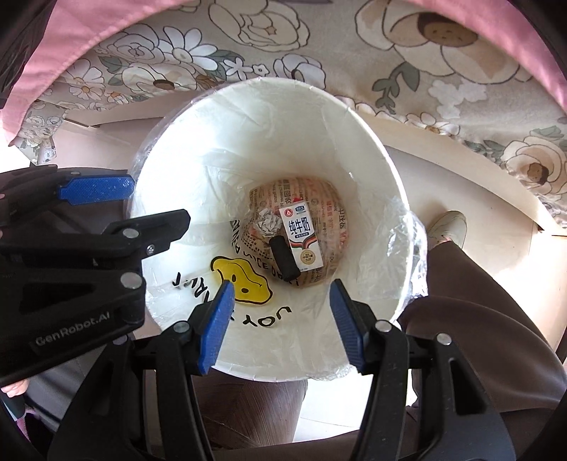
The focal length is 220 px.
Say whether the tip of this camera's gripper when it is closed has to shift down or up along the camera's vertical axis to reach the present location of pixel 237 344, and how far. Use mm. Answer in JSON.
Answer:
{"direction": "down", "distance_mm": 78}

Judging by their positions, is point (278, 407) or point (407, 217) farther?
point (278, 407)

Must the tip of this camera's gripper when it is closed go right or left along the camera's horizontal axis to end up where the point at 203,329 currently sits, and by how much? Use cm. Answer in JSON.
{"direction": "left", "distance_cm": 3.3}

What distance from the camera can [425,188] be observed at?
36.7 cm

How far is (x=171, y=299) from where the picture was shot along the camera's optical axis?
0.665 ft

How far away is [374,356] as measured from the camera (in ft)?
0.216

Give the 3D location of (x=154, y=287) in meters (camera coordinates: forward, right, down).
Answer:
(0.190, -0.129, 0.057)

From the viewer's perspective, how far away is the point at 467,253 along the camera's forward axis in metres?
0.349

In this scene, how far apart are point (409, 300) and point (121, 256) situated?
16.3 centimetres

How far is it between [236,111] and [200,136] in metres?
0.045

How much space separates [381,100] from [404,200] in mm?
76

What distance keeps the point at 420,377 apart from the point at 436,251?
29.1 cm

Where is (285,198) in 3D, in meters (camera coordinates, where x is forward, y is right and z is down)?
(0.408, 0.008, -0.063)

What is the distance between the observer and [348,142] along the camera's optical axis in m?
0.151

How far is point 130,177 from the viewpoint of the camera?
0.126 m

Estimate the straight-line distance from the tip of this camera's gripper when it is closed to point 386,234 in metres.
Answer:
0.076

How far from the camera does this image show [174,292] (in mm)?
211

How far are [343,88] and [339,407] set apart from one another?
739mm

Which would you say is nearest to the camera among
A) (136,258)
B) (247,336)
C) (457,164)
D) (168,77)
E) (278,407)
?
(136,258)

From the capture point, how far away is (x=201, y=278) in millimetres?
259

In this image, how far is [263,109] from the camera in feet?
0.598

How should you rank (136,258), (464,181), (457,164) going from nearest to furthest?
(136,258) → (457,164) → (464,181)

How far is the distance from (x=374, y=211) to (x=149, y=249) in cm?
15.1

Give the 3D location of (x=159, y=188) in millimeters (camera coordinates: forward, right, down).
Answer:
(196, -125, -45)

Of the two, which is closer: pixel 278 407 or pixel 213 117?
pixel 213 117

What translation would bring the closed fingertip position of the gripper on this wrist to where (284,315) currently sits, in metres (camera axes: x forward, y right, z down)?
(0.121, 0.003, 0.064)

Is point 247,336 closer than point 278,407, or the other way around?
point 247,336
